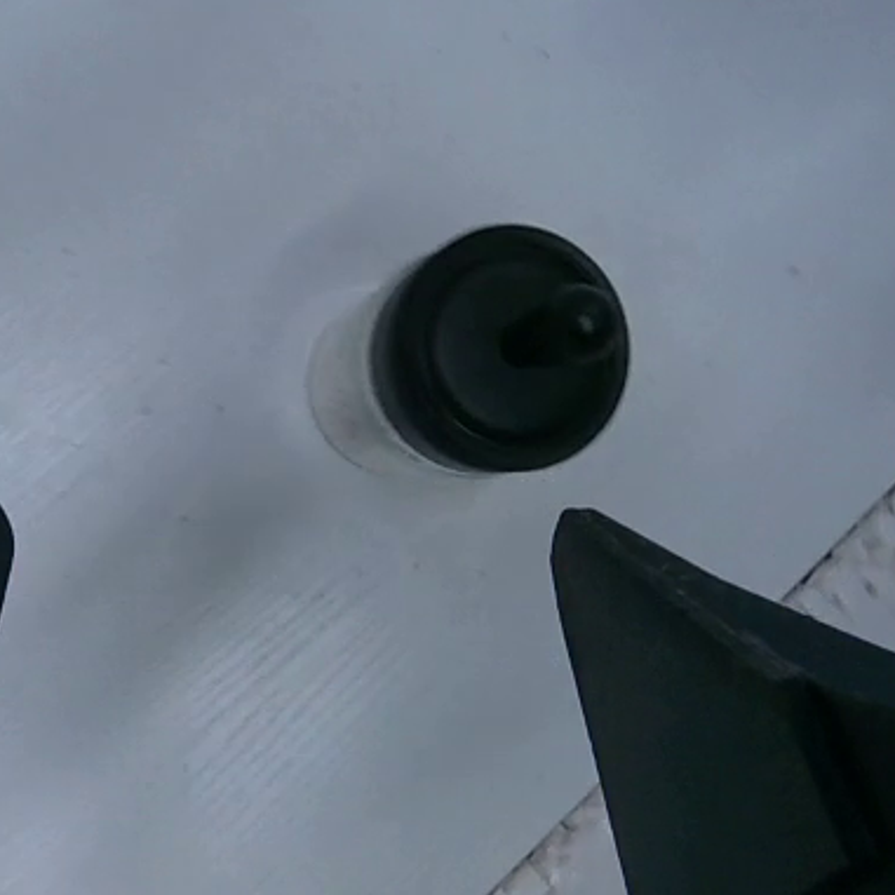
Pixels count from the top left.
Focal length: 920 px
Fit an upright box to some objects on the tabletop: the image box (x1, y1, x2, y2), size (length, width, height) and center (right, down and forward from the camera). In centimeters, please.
- white cylindrical container: [308, 226, 630, 479]; [5.7, 5.4, 14.6]; [0.2, -2.1, 25.6] cm

